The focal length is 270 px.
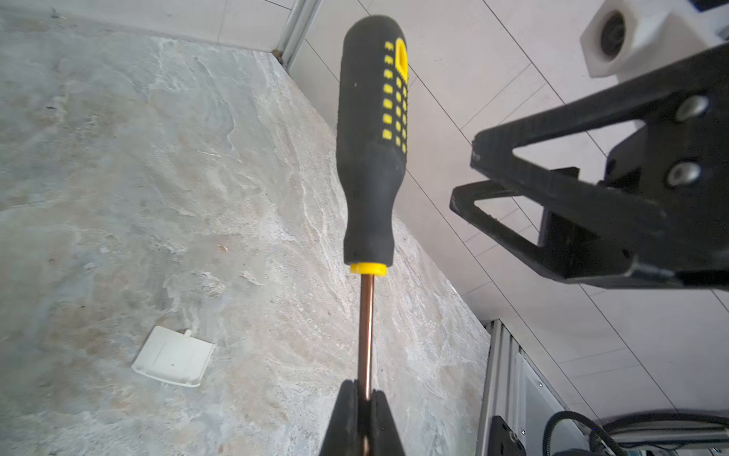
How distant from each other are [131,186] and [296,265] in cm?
18.3

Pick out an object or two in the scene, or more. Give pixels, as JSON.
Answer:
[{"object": "black-and-yellow screwdriver", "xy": [370, 152]}]

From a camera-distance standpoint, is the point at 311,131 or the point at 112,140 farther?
the point at 311,131

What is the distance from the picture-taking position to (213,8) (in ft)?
1.448

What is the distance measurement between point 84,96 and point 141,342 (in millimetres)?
251

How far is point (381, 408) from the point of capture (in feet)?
0.247

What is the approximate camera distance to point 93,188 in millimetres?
232

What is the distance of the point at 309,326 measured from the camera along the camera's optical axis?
300mm

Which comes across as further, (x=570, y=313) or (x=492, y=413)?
(x=570, y=313)

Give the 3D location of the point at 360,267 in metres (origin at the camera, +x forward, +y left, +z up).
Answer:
(0.092, 0.002, -0.013)

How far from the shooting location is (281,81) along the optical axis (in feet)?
1.730

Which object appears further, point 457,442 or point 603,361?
point 603,361

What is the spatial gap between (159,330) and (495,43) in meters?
0.581

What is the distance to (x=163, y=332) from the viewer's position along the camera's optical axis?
0.688 ft

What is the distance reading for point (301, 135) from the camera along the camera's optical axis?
0.481 meters

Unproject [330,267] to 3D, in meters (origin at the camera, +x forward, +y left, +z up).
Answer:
(0.366, 0.049, -0.053)

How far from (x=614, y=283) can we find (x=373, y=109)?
14.2cm

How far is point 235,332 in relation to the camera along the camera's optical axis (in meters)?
0.247
